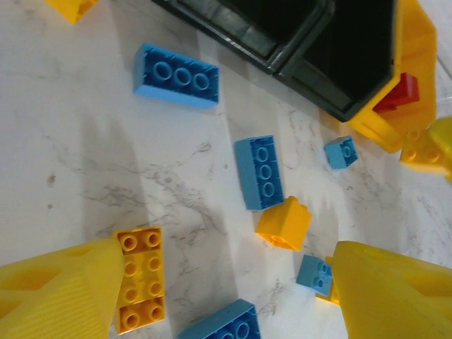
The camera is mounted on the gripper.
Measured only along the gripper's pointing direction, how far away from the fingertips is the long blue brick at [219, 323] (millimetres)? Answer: 56
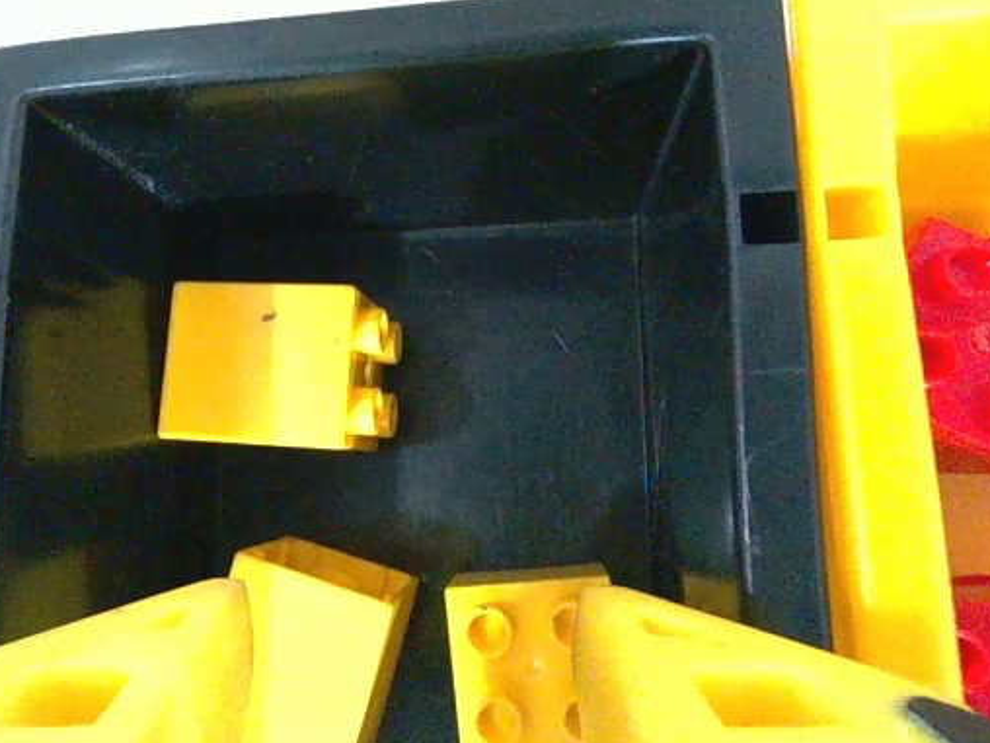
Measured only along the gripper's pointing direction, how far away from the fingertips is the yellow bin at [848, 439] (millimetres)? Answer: 6
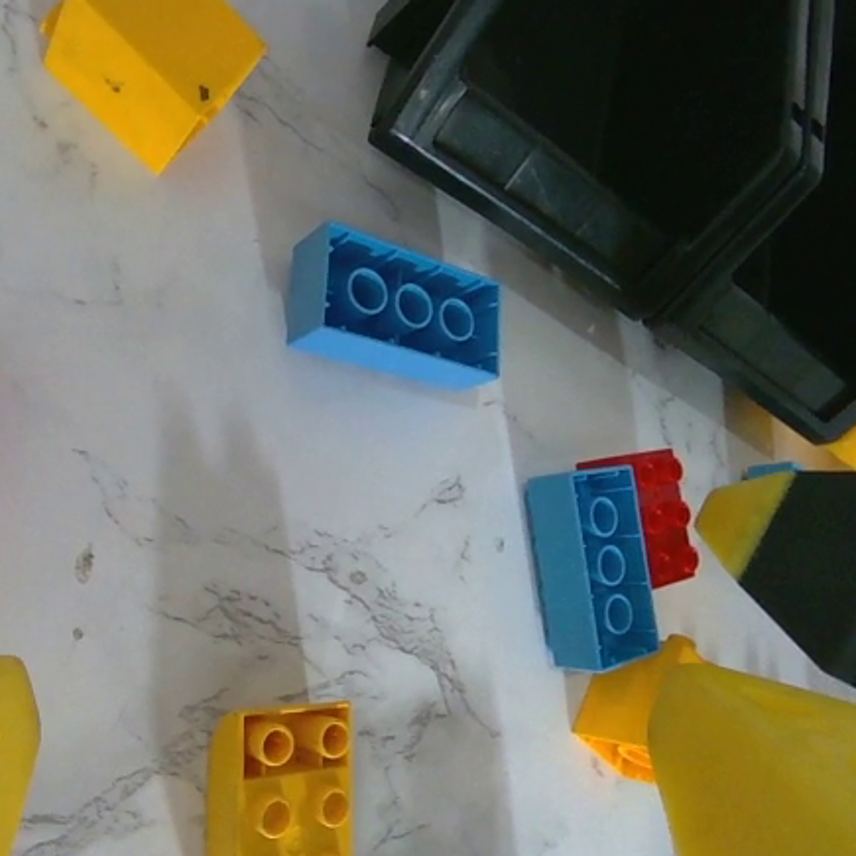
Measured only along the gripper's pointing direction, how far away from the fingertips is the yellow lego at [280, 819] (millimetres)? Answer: 46
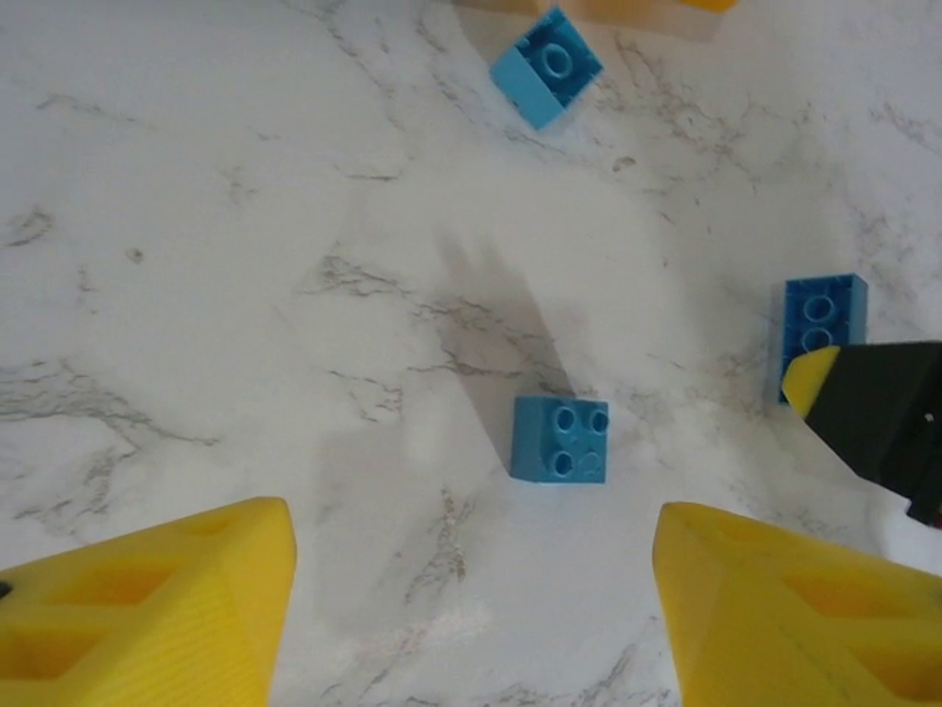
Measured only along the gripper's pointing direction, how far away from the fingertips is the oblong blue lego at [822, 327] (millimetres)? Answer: 183
